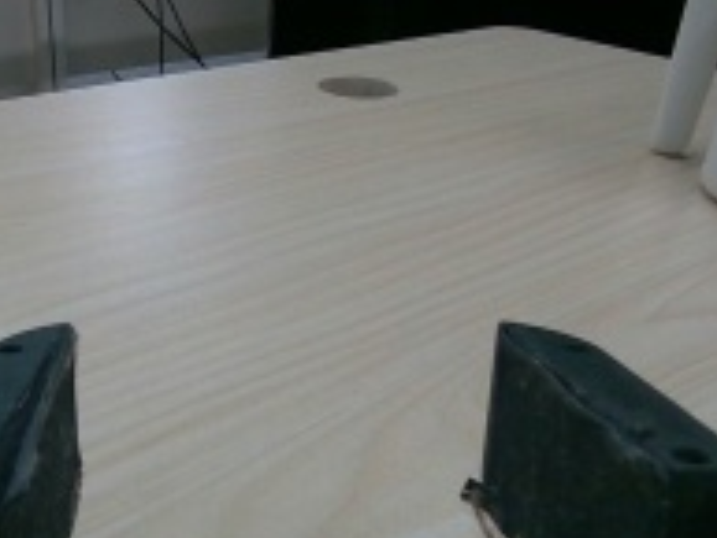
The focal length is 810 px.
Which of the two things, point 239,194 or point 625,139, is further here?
point 625,139

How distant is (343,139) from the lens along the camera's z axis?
413mm

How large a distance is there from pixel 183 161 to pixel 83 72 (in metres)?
1.40

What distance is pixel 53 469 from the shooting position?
3.32 inches

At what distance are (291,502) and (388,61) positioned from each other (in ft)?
1.43

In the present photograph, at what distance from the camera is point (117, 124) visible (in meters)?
0.40

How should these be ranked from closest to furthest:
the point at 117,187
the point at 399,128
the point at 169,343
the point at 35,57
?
the point at 169,343 < the point at 117,187 < the point at 399,128 < the point at 35,57

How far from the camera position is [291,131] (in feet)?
1.37

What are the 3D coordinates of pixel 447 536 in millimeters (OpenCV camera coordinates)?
(19, 59, 178)

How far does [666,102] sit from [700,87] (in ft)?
0.05

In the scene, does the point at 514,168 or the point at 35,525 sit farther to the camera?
the point at 514,168

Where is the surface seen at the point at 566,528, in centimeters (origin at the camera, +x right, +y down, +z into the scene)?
(2.2, 2.8, 8.8)

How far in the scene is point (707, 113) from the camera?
0.51 meters

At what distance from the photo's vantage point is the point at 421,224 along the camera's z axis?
1.079 feet

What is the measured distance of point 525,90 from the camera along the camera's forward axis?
1.720 ft

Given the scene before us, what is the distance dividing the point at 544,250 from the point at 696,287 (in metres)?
0.05

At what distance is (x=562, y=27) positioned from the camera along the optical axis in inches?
50.26

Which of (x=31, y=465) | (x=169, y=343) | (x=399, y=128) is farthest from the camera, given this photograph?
(x=399, y=128)

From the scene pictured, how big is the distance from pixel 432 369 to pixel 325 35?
4.542 feet

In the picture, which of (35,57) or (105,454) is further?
(35,57)

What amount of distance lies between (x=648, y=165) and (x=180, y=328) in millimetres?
269

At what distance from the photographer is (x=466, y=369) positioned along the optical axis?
24.0 cm

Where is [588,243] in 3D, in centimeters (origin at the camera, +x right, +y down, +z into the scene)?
(8.6, -0.9, 32.8)
